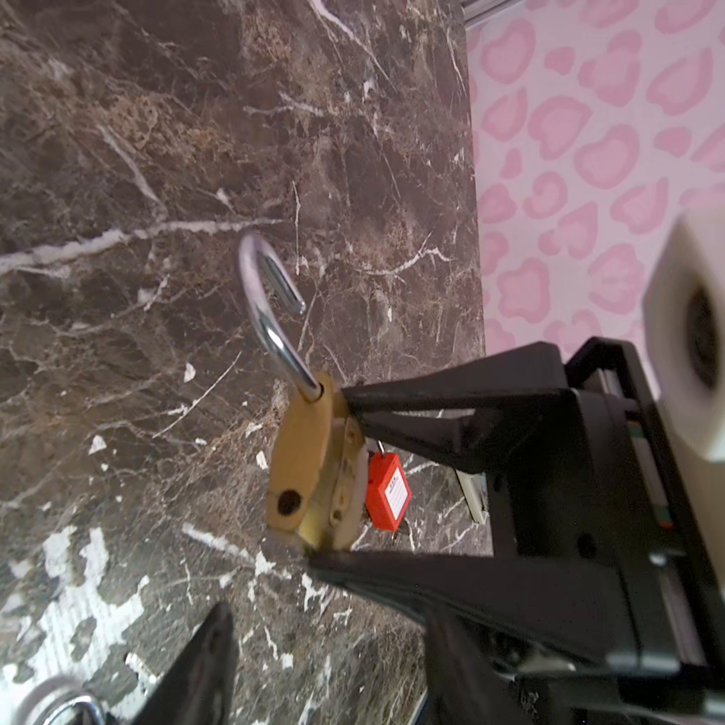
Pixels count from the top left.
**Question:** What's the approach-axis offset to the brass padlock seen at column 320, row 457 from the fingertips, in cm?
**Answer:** Around 3.8 centimeters to go.

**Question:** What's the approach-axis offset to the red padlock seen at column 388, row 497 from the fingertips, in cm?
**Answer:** Around 19.7 centimeters to go.

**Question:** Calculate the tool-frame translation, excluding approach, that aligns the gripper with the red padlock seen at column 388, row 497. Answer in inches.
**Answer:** The gripper should go 2.0 inches to the right and 5.4 inches down.

